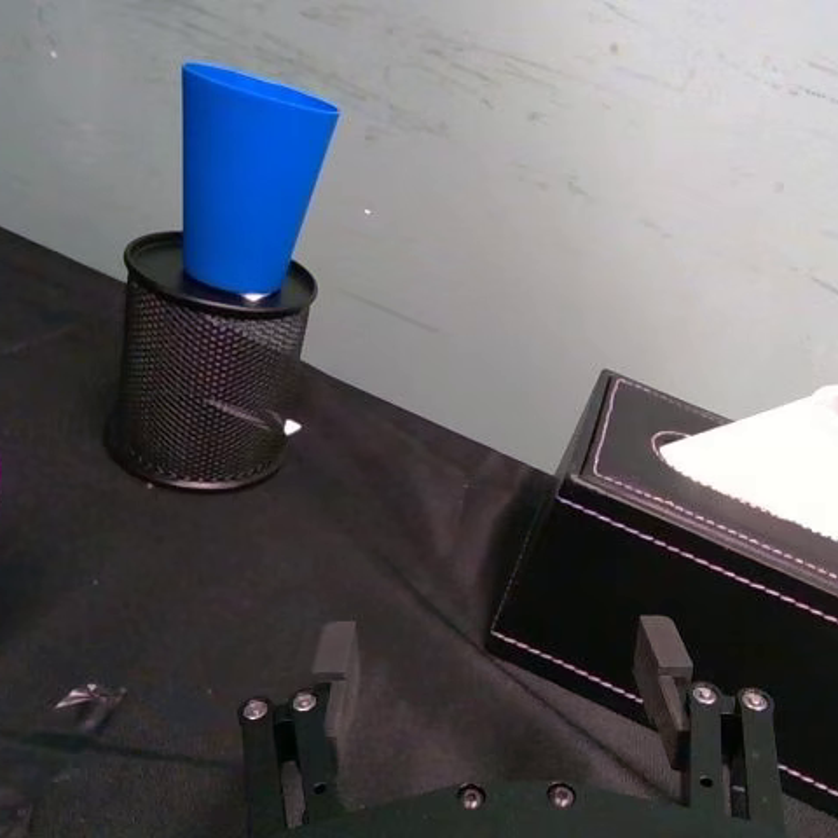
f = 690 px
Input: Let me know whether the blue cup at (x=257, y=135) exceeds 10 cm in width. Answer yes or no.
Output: No.
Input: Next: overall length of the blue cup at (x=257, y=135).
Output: 9.2 cm.
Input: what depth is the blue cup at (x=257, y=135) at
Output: 25.9 cm.
